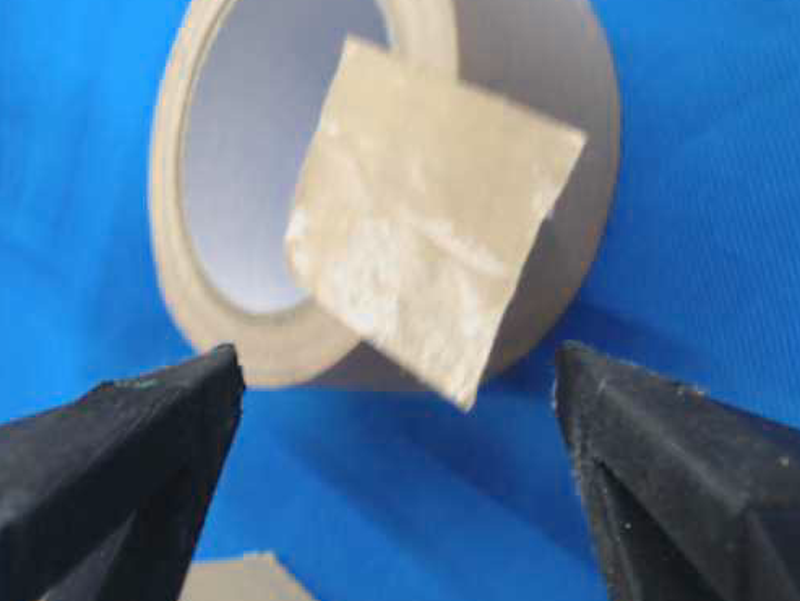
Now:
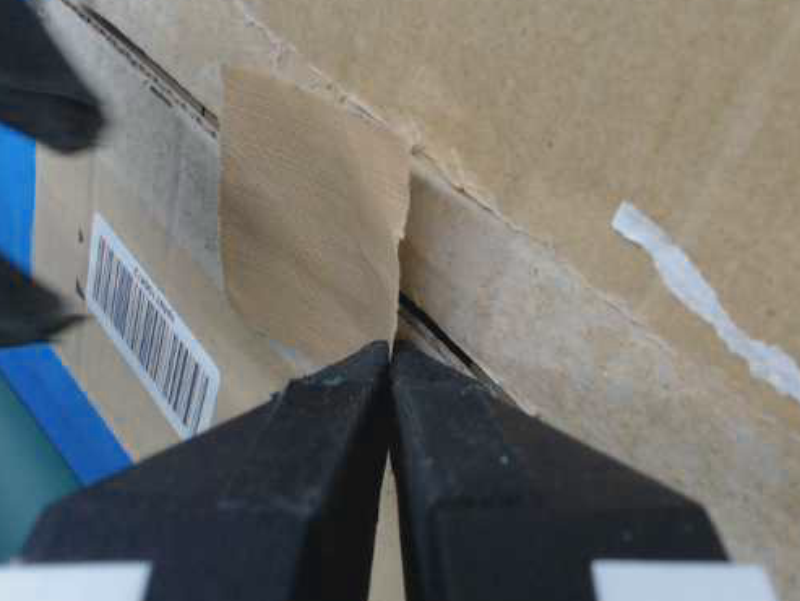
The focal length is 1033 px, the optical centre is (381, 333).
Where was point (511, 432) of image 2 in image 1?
on the gripper
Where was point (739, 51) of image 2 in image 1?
out of view
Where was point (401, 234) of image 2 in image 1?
moved
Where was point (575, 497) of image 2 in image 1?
on the gripper
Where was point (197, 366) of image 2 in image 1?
out of view
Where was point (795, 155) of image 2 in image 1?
out of view
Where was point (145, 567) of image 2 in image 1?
out of view
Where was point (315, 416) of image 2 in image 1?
on the gripper
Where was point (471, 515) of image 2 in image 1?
on the gripper
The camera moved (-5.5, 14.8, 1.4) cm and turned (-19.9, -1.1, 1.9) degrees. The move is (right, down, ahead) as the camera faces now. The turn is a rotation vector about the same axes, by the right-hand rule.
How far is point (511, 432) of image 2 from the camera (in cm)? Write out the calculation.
Same point in image 1: it moves with the camera, so can't triangulate
Depth by eye ≈ 9.7 cm
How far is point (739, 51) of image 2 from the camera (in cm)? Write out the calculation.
Same point in image 1: out of view, so can't triangulate
Depth by eye ≈ 10.2 cm
